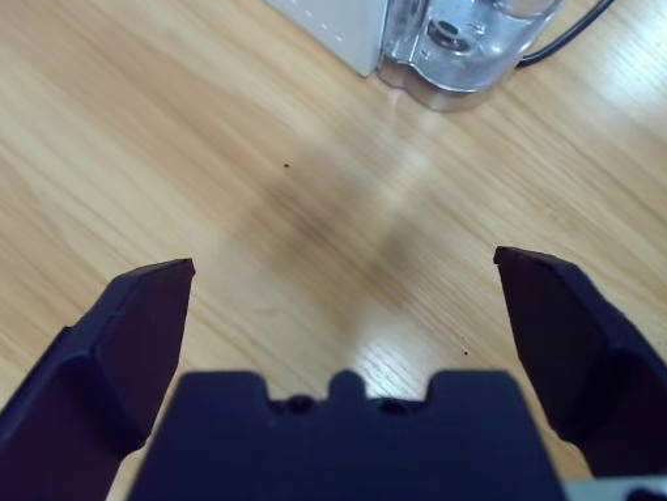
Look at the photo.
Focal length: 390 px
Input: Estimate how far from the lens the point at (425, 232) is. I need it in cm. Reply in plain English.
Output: The distance between the camera and the point at (425, 232) comes out to 24.2 centimeters.
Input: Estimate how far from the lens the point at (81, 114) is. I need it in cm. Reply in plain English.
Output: The distance between the camera and the point at (81, 114) comes out to 25.4 centimeters.
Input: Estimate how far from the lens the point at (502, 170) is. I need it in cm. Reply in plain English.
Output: The distance between the camera and the point at (502, 170) comes out to 24.6 centimeters.
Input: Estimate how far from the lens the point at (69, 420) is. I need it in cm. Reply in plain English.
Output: The distance between the camera and the point at (69, 420) comes out to 6.9 centimeters.
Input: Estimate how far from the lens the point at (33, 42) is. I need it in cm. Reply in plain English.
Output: The distance between the camera and the point at (33, 42) comes out to 26.1 centimeters.
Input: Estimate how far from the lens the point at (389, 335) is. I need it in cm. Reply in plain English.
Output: The distance between the camera and the point at (389, 335) comes out to 23.4 centimeters.
